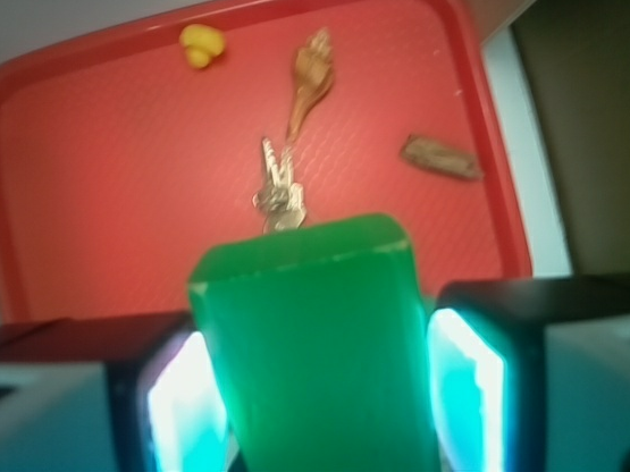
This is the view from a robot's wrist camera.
For the shortest reach from an image edge to the red tray at pixel (119, 153), should the arm enter from the right or left edge?
left

Suppose the red tray at pixel (119, 153) gets flicked horizontally so it leaves the picture as soon as possible. Does it go left or right?
left

